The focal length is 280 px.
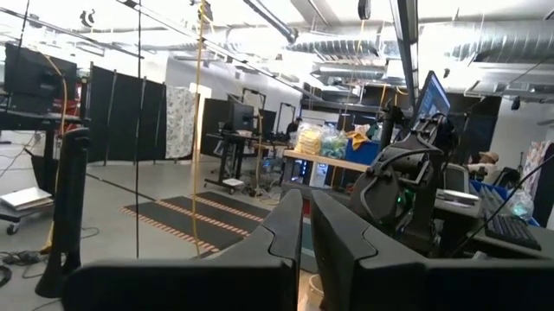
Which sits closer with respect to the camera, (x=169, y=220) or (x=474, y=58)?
(x=169, y=220)

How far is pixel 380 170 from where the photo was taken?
395 mm

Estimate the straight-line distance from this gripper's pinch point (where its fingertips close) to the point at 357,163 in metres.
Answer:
2.216

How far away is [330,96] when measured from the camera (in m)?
5.441

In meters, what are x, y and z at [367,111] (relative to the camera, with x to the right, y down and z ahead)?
(1.655, -0.887, 5.253)

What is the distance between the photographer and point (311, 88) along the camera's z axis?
216.88 inches

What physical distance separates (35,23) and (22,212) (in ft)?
13.587

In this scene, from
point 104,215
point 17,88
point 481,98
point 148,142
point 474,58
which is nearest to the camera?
point 17,88

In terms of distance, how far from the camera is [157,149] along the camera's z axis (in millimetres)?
5837

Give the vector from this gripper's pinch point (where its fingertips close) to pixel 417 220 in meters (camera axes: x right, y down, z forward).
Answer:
(0.329, 0.134, 0.575)

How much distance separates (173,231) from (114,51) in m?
4.491

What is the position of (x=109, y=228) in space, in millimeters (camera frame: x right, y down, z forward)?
(-1585, 658, 2600)

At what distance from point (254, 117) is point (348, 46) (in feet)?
6.028

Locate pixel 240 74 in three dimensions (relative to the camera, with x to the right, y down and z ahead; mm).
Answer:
(-793, -1704, 5711)

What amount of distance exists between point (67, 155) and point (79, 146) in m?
0.079

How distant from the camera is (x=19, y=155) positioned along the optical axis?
2785mm

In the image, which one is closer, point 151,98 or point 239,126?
point 239,126

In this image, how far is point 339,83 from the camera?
212.07 inches

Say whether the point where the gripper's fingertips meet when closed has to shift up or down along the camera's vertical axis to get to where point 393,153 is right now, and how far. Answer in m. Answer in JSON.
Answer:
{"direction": "up", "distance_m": 0.027}

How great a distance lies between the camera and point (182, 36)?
5404 mm

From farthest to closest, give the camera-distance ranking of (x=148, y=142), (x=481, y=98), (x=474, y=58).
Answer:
(x=148, y=142)
(x=481, y=98)
(x=474, y=58)

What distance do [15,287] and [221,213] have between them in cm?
196.4

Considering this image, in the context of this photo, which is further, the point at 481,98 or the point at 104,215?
the point at 481,98

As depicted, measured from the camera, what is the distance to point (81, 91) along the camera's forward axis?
2631 mm

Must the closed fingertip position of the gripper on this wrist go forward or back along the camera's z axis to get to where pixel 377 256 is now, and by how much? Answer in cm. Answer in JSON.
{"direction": "back", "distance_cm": 5.1}

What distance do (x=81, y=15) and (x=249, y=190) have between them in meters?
4.636

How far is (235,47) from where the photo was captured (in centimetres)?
532.8
